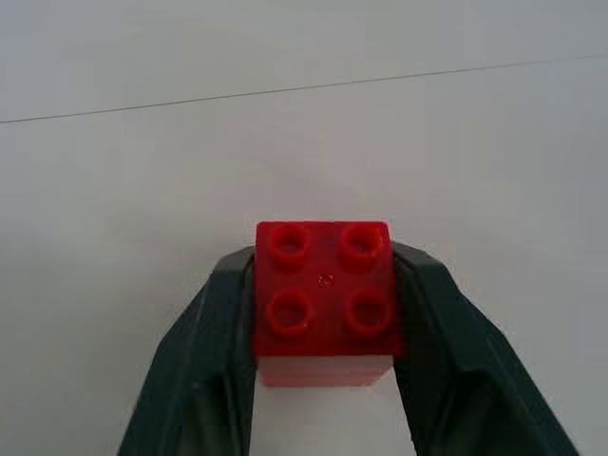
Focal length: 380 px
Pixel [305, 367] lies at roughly 0.080 meters from the camera.
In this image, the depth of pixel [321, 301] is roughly 0.076 meters.
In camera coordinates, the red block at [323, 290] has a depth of 0.077 meters.
